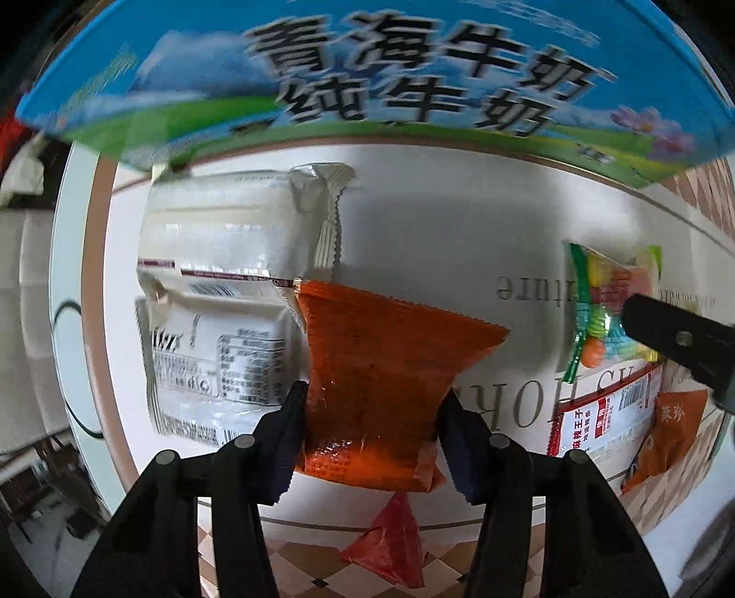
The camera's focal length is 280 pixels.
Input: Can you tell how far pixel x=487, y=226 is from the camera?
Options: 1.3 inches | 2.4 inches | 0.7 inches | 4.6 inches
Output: 4.6 inches
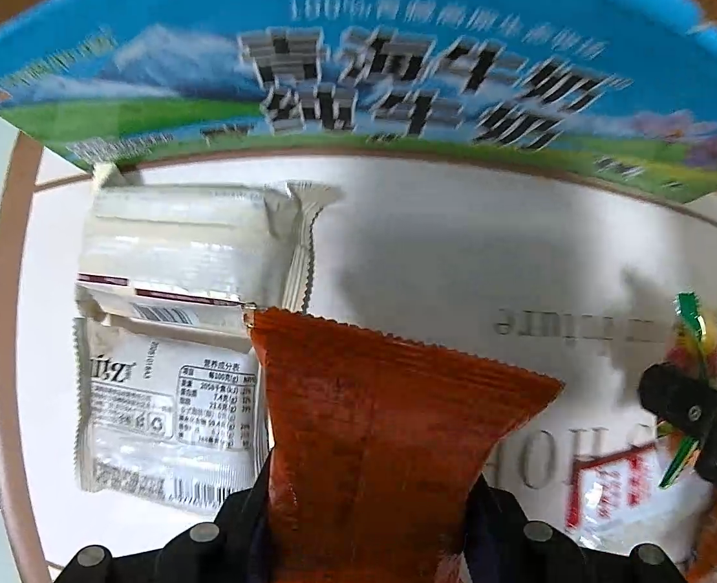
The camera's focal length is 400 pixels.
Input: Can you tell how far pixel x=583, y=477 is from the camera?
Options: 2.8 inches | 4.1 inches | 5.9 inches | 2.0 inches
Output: 5.9 inches
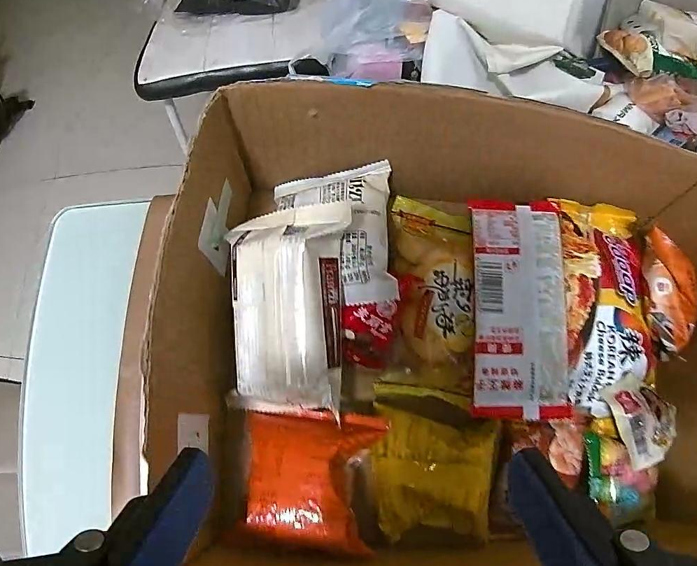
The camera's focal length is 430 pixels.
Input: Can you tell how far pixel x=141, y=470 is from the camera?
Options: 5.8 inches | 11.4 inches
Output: 5.8 inches
